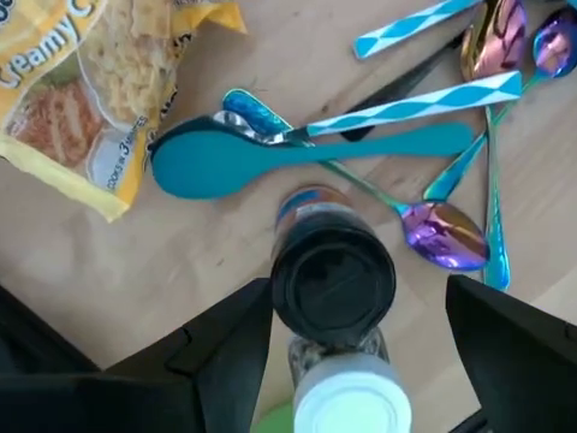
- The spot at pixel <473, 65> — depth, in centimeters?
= 20.4
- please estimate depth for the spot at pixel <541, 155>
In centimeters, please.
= 22.7
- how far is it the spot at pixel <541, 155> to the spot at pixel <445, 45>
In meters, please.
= 0.091
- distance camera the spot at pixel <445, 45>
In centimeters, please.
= 21.0
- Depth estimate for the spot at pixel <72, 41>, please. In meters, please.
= 0.166
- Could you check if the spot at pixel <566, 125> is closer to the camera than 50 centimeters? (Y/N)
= Y
